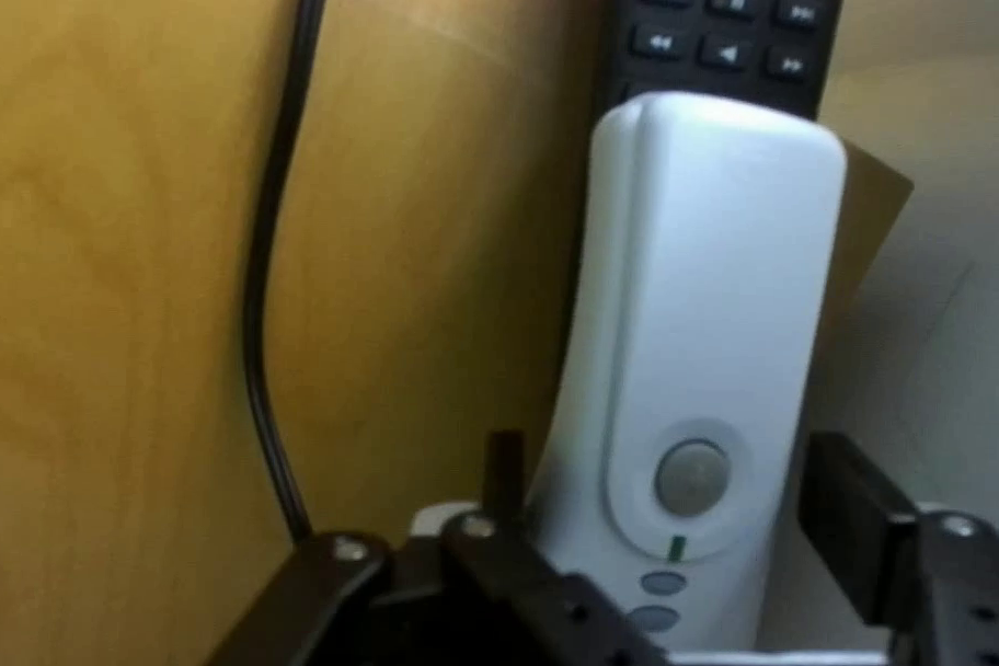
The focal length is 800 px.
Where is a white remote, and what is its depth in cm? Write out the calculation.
Position in the image: (720, 286)
Edge pixels: (569, 352), (804, 393)
Apparent size = sqrt((804 - 569)^2 + (393 - 352)^2) = 239 px
Actual size: about 4.7 cm
Depth = focal length * actual size / apparent size = 800 * 4.7 / 239 = 15.7 cm
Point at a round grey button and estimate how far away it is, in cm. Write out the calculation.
Position in the image: (692, 478)
Edge pixels: (662, 506), (719, 449)
Apparent size = sqrt((719 - 662)^2 + (506 - 449)^2) = 81 px
Actual size: about 1.6 cm
Depth = focal length * actual size / apparent size = 800 * 1.6 / 81 = 15.8 cm
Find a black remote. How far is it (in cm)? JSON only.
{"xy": [725, 49], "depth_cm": 16.3}
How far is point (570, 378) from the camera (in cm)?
15.3
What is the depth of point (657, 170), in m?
0.144
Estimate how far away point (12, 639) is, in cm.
19.7
